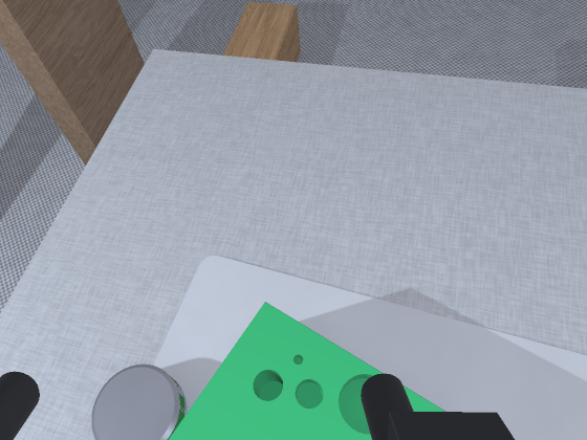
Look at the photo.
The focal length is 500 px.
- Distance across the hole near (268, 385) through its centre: 2.6 centimeters
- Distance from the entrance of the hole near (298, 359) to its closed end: 0.8 centimeters
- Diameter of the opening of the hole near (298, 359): 0.9 centimeters
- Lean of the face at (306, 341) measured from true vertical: 90°
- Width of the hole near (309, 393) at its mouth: 2.4 centimeters
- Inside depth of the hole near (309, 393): 1.1 centimeters
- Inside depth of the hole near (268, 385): 3.9 centimeters
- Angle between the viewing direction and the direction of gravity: 32°
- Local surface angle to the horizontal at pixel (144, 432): 0°
